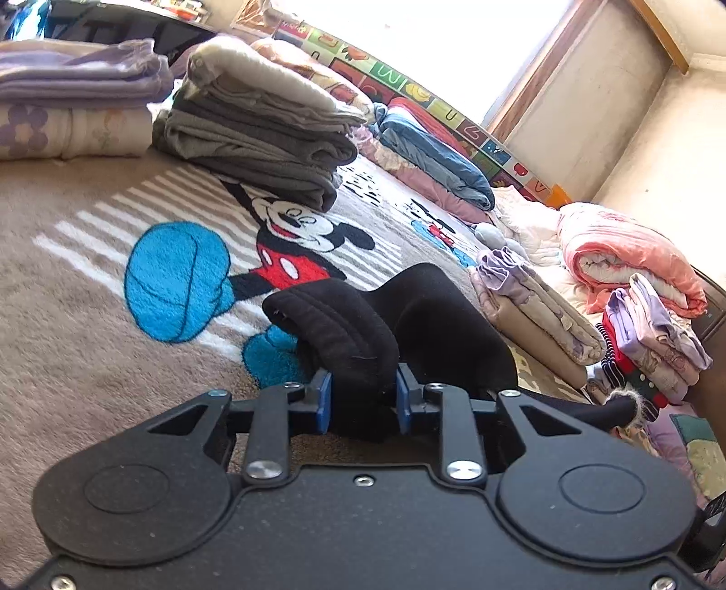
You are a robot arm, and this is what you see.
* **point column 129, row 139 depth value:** 25.3cm
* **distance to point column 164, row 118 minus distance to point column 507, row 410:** 22.0cm
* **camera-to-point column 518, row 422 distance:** 7.7cm
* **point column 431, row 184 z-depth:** 118.2cm
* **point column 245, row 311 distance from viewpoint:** 21.0cm
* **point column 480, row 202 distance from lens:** 125.1cm
